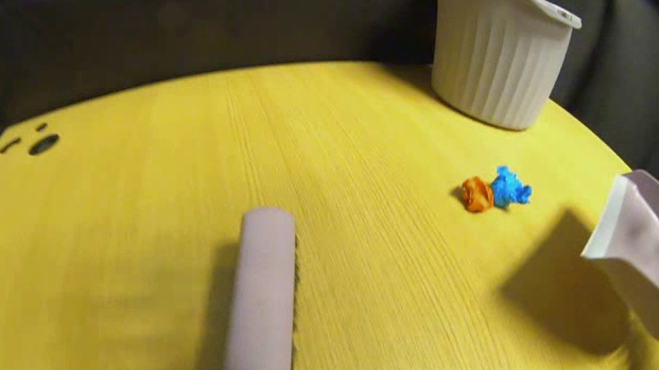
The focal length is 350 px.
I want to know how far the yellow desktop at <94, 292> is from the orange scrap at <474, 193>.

about 33.4 centimetres

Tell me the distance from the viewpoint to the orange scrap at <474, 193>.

about 29.9 centimetres

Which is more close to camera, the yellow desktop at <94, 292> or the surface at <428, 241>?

the yellow desktop at <94, 292>

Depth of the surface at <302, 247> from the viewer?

about 24.4 centimetres

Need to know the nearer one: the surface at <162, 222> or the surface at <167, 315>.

the surface at <167, 315>

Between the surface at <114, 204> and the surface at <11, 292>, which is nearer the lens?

the surface at <11, 292>

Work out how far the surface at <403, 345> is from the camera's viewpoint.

about 19.4 centimetres

